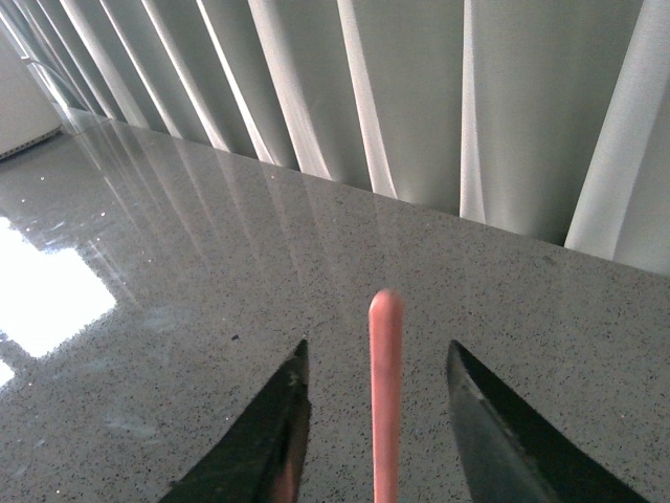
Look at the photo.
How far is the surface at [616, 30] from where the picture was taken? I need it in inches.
12.2 inches
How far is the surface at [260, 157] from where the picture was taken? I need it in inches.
29.1 inches
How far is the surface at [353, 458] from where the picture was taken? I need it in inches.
12.4 inches
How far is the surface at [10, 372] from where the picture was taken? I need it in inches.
18.2 inches
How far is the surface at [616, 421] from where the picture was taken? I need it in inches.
11.4 inches
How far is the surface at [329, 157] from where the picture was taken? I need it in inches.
23.8 inches
